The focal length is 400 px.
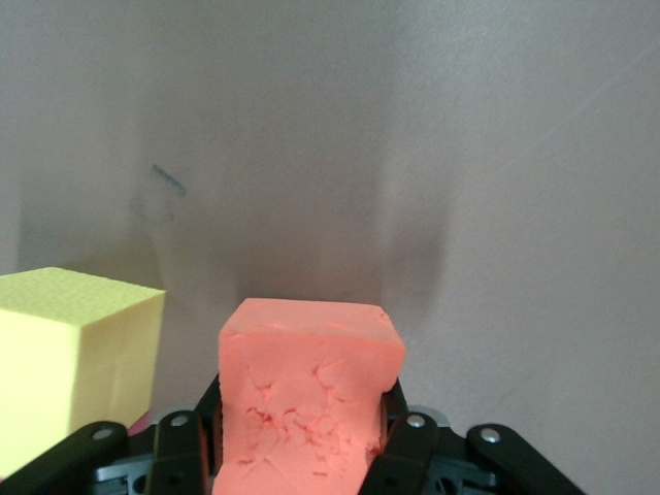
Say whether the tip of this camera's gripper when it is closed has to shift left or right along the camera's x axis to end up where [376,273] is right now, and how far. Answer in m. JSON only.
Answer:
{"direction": "right", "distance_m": 0.030}

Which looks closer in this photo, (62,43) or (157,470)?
(157,470)

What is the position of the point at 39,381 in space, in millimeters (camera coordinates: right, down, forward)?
(-101, 44, 136)

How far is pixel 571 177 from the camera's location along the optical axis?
0.174 m

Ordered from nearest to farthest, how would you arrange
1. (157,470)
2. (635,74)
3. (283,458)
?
(157,470) → (283,458) → (635,74)

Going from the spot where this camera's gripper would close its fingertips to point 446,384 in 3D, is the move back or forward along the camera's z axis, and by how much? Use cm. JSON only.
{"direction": "forward", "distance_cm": 2.3}

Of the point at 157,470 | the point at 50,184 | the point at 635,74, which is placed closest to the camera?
the point at 157,470

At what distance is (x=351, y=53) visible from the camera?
175mm

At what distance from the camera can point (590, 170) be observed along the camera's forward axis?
0.173 metres

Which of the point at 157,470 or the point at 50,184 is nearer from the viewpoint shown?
the point at 157,470

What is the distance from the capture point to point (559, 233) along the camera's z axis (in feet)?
0.580

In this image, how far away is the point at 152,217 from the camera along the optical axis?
0.189 metres

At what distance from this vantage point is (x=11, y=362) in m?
0.136

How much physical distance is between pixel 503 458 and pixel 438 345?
89 millimetres

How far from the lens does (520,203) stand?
0.580 feet

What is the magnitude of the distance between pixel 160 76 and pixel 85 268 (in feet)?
0.324

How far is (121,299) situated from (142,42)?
4.59 inches

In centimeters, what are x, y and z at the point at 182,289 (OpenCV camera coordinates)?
(-7.3, 1.8, 19.2)

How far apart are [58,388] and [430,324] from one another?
14.8cm

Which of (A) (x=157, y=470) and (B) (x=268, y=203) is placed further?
(B) (x=268, y=203)

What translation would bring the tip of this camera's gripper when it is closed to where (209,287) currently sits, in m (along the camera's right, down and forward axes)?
(-0.049, -0.045, 0.026)

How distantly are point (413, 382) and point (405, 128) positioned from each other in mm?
117

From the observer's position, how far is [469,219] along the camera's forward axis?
0.179 meters

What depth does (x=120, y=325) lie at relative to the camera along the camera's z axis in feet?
0.521

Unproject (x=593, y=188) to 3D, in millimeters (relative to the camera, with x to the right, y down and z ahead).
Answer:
(114, -28, 174)

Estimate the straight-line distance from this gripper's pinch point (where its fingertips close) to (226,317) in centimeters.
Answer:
5.8

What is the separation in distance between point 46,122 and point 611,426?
0.987 feet
